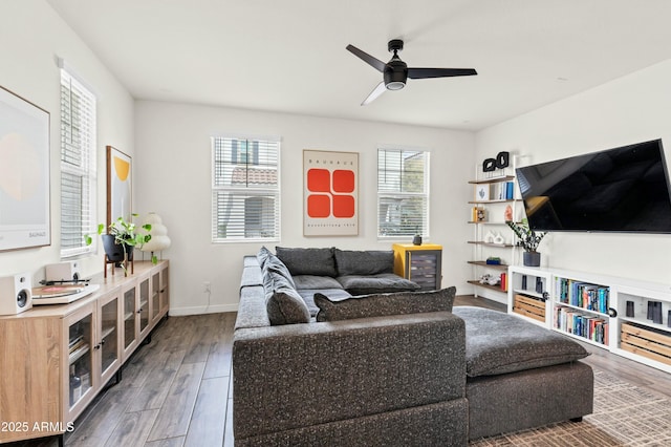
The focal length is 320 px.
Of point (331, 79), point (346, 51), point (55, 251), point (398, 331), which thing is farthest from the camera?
point (331, 79)

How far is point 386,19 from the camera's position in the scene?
2.42 m

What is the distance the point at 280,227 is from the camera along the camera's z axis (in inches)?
183

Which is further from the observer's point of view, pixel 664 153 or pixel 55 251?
pixel 664 153

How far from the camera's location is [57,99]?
239 centimetres

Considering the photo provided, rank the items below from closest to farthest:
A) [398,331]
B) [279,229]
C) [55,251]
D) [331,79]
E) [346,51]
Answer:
[398,331] → [55,251] → [346,51] → [331,79] → [279,229]

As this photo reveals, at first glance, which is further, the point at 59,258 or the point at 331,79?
the point at 331,79

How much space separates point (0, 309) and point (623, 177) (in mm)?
4844

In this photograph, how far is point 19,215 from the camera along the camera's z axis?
194 cm

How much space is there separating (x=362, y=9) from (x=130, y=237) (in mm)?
2775

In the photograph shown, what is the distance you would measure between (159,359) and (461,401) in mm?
2577

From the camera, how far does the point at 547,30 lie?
8.39 feet

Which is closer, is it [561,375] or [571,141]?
[561,375]

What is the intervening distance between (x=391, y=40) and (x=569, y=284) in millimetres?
3184

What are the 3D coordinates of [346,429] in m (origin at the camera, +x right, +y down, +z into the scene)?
(0.05, 0.95, 1.49)

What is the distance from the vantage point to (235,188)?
4.48 meters

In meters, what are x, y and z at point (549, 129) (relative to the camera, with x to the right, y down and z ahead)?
(2.77, -1.21, 4.17)

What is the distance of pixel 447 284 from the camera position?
212 inches

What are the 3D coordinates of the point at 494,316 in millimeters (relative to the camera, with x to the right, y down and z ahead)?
(1190, 695, 2418)

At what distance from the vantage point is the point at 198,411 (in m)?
2.12

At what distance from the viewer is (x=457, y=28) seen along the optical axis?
2.55 metres

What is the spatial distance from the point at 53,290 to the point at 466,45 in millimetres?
3571

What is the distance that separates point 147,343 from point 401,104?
13.2 feet
